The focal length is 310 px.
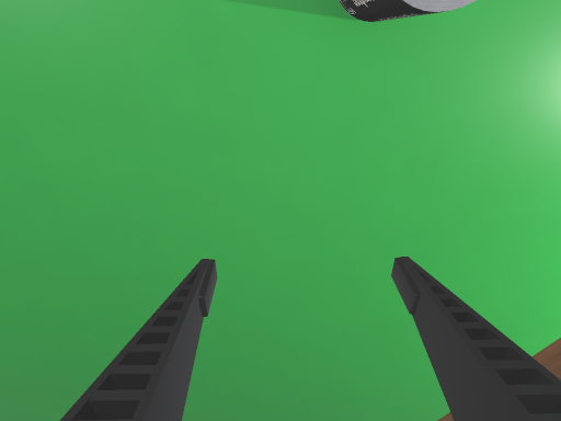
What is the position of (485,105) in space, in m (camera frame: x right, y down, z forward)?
(0.185, -0.094, 0.276)

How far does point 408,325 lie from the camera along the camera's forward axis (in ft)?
1.37

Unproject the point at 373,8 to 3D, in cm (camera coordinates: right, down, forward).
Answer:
(5.5, -11.9, 18.1)

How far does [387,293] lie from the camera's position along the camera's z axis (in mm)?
388

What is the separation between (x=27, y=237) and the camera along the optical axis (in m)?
0.34

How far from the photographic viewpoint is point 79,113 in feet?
0.91

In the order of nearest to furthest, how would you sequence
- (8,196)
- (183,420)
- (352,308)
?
(8,196), (352,308), (183,420)

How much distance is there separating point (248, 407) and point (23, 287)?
1.237 feet

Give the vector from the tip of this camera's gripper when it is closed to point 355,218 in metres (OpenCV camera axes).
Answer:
(0.072, -0.014, 0.211)

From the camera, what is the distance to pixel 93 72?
0.26 meters

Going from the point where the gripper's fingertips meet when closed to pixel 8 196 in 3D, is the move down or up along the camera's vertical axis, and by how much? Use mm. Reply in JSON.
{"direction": "up", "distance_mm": 37}

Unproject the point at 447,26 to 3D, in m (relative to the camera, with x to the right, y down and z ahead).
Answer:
(0.134, -0.147, 0.246)

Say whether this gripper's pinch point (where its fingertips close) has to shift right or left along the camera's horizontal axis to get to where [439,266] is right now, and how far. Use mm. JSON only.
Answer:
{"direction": "right", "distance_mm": 181}

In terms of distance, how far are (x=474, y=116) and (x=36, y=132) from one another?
0.40 metres

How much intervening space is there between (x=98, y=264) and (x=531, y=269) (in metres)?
0.52

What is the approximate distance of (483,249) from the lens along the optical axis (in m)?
0.36

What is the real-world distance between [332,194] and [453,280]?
0.650 ft

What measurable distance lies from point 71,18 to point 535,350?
673 mm

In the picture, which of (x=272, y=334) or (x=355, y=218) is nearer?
(x=355, y=218)

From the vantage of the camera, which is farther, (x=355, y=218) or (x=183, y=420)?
(x=183, y=420)

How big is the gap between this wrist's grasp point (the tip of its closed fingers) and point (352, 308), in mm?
310

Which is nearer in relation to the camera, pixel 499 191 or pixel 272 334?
pixel 499 191

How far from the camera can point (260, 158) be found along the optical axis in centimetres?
29.9

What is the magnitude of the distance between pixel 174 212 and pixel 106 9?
18.2cm

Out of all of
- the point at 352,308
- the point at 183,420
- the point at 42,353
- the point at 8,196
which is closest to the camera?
the point at 8,196

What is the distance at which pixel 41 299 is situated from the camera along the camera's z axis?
0.39 metres

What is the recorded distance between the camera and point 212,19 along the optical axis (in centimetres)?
24.2
